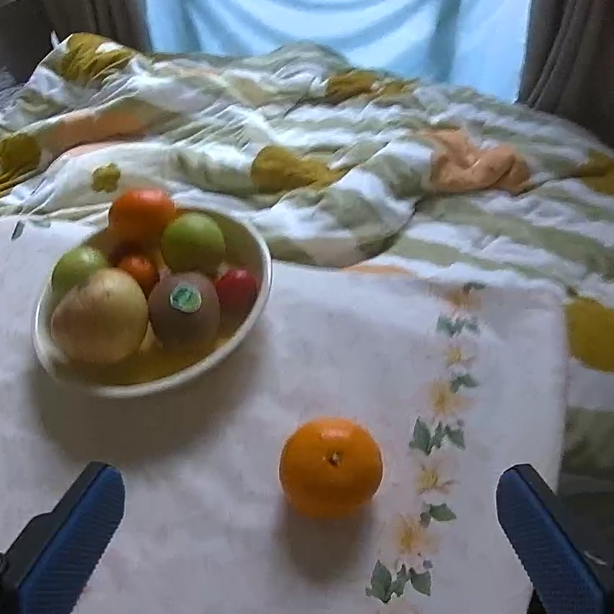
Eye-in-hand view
How wide should I open the fingers to get around the larger orange near column 330, row 467 in centimeters? Return JSON.
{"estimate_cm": 5.7}

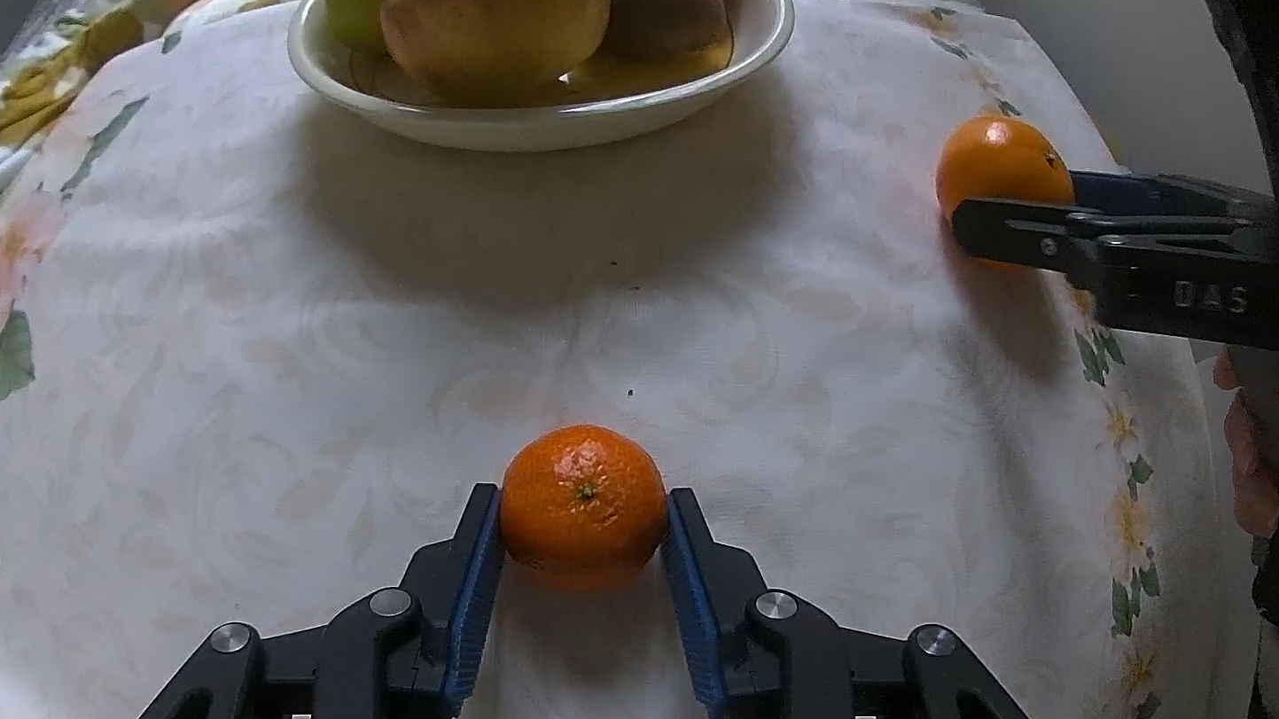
How wide should I open the fingers to get around the mandarin near column 583, row 505 in centimeters? Return JSON.
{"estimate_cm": 3.3}

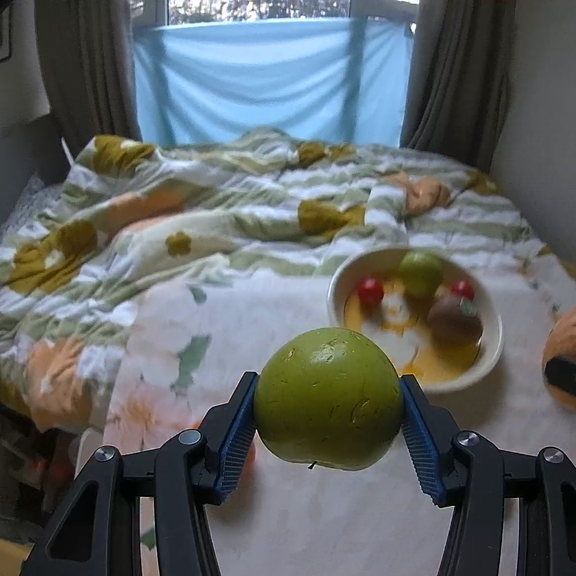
How wide should I open the fingers to get around the green apple near column 327, row 398 in centimeters? Return JSON.
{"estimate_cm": 4.9}

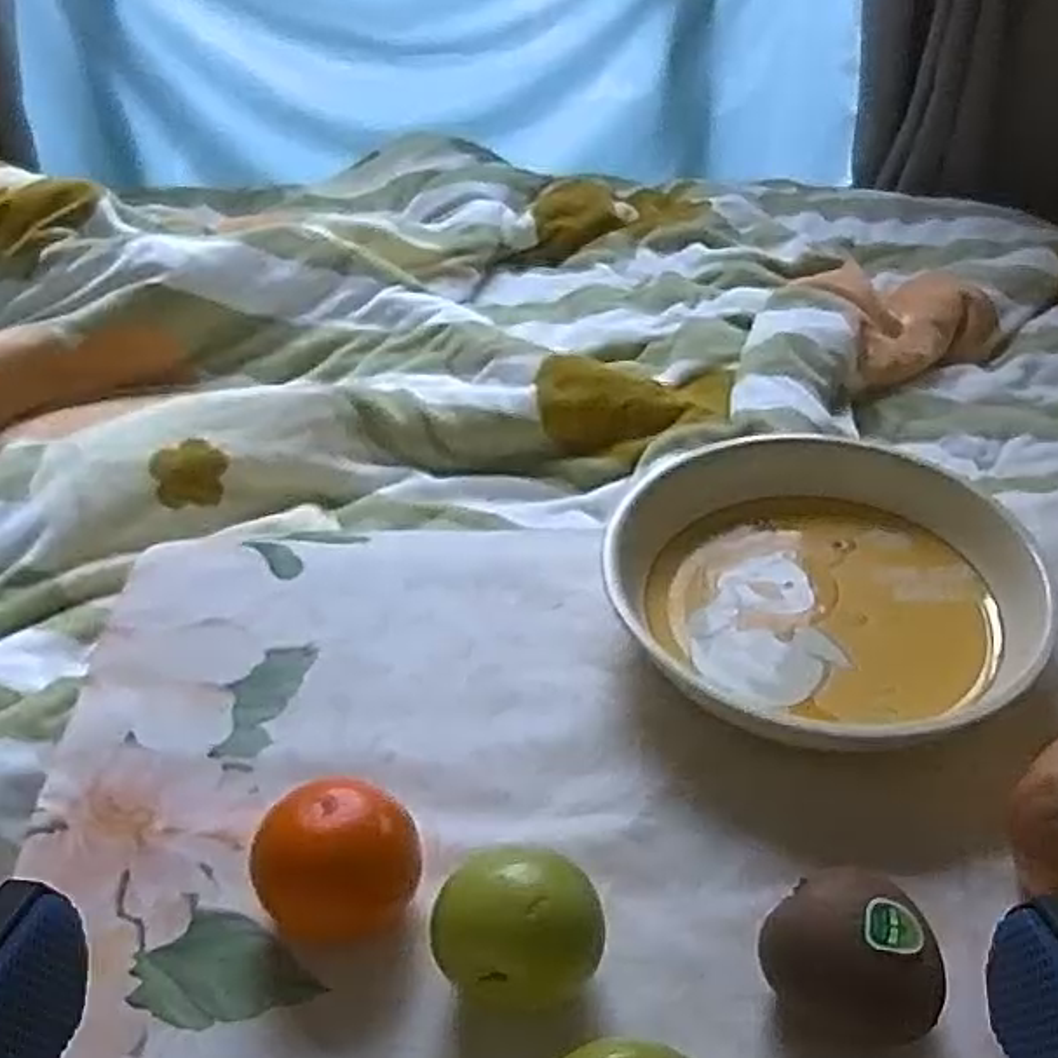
How wide should I open the fingers to get around the orange near column 333, row 860 in centimeters? Return JSON.
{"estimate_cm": 5.7}

